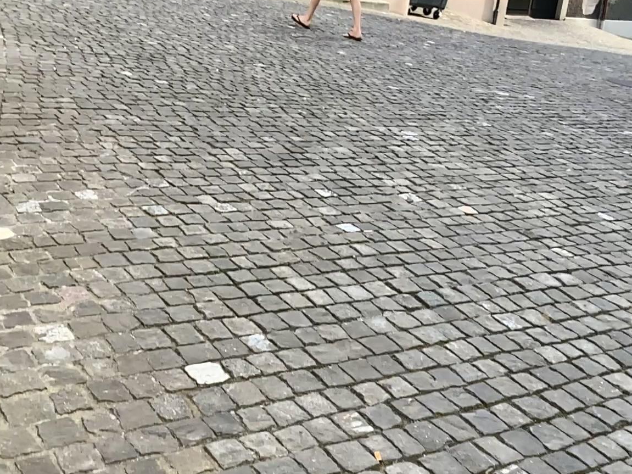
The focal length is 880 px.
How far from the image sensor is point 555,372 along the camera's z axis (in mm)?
2924

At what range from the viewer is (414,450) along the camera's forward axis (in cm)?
234

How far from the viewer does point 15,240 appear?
3.16 metres

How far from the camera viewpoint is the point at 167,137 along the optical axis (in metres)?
4.75

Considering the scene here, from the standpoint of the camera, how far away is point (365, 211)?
4.16 m

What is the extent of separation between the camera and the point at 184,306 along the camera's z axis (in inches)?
114

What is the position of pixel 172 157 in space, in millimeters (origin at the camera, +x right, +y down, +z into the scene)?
(-729, -400, 4419)

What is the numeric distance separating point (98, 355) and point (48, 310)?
1.01ft

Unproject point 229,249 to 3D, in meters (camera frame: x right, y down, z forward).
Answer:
(-0.34, 0.05, 3.43)

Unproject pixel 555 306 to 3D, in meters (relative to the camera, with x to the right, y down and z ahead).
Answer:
(0.93, 0.27, 3.46)

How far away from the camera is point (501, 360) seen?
2936 millimetres

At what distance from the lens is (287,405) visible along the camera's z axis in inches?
95.8

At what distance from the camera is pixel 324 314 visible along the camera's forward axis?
9.91ft

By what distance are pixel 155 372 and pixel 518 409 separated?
1.08 meters
